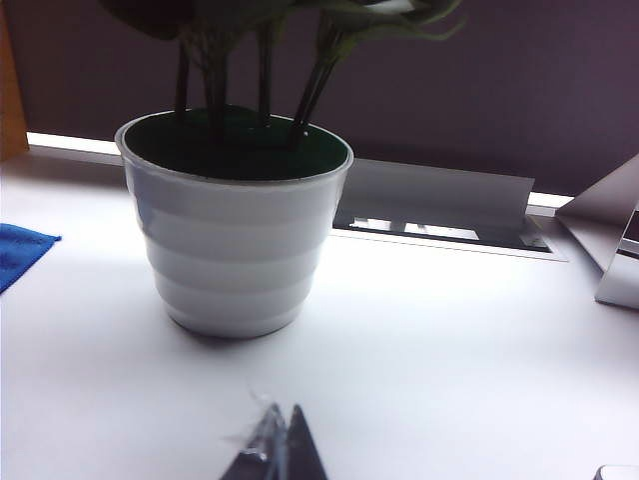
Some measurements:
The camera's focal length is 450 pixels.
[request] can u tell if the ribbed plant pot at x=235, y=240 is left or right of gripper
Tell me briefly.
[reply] Looks like left.
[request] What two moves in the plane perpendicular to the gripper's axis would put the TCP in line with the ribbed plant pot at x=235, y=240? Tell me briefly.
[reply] You'd move 51 millimeters to the left and 58 millimeters down.
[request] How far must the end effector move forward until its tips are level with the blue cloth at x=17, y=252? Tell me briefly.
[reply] Something like 283 millimeters.
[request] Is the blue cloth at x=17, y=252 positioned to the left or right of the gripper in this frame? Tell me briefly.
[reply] Left, I think.
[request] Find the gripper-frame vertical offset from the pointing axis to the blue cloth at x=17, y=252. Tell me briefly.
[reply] Move the gripper 126 millimeters down.
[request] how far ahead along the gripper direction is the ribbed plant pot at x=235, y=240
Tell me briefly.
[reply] 184 millimeters.
